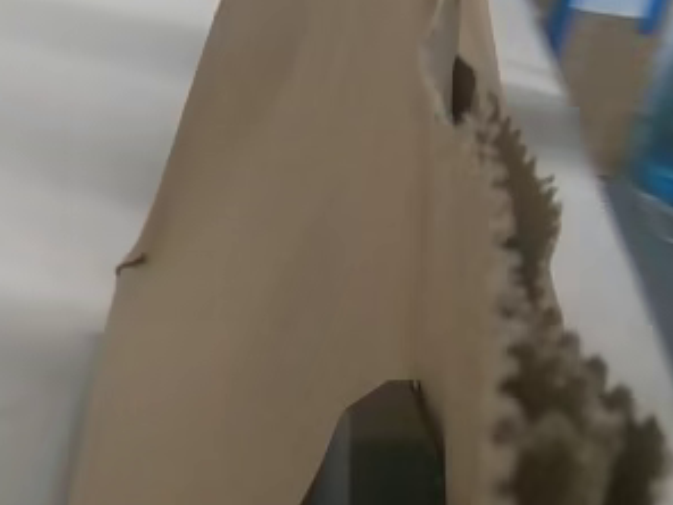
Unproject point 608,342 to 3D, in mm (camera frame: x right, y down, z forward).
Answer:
(94, 31, 305)

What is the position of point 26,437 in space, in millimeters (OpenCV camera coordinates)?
(-79, 48, 227)

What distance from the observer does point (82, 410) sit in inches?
9.38

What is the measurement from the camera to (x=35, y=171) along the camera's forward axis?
13.26 inches

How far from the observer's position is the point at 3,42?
1.427ft

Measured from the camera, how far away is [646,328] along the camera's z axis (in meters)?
0.31

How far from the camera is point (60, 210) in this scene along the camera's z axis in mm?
316

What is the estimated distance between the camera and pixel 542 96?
18.79 inches

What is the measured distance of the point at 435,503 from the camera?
68mm

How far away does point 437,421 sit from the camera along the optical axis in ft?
0.25

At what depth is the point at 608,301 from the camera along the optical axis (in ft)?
1.06
